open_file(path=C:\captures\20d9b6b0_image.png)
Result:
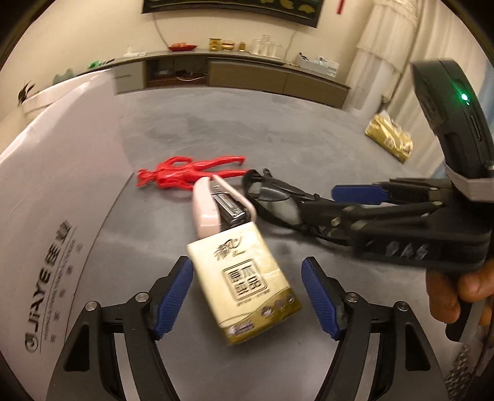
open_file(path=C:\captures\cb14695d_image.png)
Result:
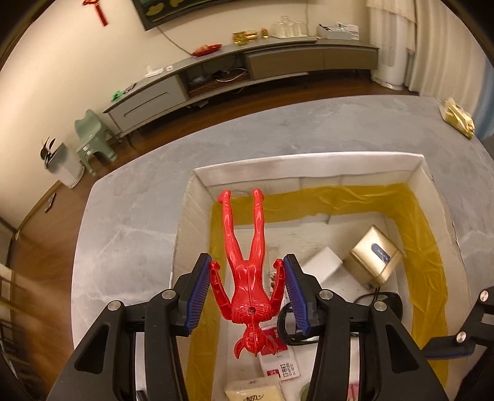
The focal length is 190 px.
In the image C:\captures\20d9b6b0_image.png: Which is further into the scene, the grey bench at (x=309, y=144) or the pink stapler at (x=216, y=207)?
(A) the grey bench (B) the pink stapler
(A)
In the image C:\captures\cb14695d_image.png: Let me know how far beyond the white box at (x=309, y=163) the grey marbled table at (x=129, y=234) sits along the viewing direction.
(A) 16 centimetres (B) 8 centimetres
(A)
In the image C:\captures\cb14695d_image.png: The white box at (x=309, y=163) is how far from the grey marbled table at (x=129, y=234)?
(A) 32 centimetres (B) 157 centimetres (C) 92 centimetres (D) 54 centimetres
(A)
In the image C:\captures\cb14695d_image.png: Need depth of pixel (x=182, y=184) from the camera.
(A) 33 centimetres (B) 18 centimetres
(A)
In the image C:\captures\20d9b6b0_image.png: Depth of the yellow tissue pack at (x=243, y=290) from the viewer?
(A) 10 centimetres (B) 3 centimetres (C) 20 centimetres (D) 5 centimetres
(A)
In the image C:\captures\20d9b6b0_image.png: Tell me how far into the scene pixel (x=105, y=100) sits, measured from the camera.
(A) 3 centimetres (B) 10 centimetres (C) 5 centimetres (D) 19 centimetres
(B)
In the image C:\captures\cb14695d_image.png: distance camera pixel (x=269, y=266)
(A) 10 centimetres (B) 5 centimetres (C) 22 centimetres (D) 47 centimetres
(C)
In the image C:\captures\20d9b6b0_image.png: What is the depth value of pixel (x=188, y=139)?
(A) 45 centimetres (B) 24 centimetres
(B)
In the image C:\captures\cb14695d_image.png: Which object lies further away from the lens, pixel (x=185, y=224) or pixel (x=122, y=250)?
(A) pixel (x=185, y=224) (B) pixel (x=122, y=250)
(B)
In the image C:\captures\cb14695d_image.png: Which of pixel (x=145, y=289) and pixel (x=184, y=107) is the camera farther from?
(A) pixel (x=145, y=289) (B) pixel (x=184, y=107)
(B)
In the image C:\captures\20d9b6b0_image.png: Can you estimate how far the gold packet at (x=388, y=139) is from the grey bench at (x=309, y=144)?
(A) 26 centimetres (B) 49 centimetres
(A)
